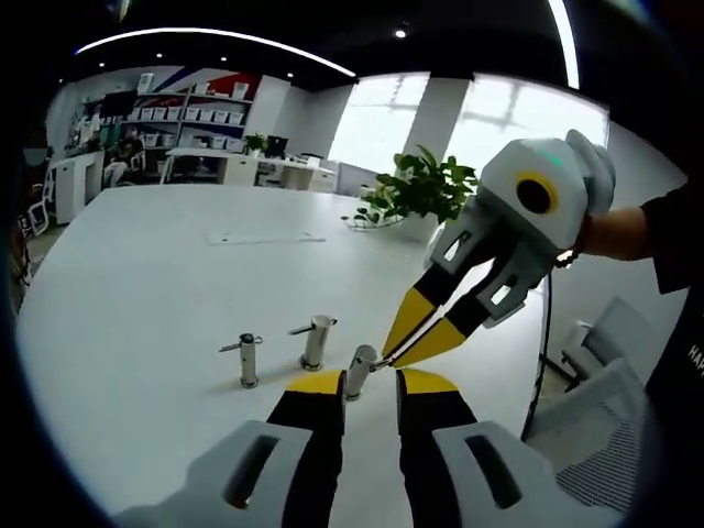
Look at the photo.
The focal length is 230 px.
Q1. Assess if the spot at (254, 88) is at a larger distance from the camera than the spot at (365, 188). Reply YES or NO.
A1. YES

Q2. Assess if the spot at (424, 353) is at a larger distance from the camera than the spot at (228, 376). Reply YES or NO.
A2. NO

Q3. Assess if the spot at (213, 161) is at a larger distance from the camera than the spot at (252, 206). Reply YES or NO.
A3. YES

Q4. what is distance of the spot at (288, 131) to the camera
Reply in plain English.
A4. Close to 4.70 m.

